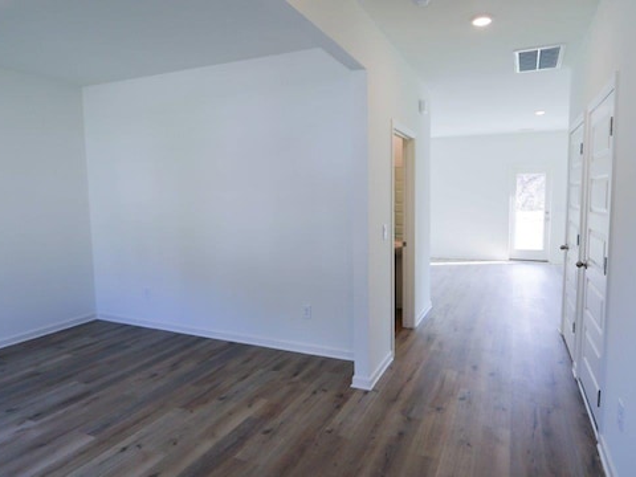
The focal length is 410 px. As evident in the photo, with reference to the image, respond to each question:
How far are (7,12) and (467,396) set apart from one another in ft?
13.6

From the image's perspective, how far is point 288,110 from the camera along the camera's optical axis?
12.1 feet

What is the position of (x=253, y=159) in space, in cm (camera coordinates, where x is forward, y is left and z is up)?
(390, 59, 73)

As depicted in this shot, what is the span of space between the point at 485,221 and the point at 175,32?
7439 mm

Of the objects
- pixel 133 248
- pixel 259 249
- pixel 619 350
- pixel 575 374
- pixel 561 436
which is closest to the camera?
pixel 619 350

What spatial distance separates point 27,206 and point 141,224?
109 centimetres

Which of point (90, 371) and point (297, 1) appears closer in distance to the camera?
point (297, 1)

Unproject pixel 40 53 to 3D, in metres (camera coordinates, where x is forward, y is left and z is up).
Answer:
(3.75, 2.39, 1.60)

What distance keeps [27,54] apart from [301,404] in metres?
3.78

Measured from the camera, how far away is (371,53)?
9.79 ft

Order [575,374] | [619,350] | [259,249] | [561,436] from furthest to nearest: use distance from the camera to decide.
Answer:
[259,249], [575,374], [561,436], [619,350]

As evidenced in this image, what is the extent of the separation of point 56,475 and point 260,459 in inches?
41.6

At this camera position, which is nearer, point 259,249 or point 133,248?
point 259,249

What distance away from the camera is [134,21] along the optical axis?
301cm

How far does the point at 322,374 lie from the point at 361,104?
2131 millimetres

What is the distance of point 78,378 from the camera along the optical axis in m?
3.49

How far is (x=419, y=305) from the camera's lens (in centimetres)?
466

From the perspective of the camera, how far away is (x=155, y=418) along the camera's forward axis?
2807 mm

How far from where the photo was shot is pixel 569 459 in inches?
85.2

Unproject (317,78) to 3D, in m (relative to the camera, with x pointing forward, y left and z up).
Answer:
(3.53, 0.00, 1.36)

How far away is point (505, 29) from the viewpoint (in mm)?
2976

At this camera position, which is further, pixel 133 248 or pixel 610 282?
pixel 133 248

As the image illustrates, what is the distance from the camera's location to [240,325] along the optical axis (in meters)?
4.15
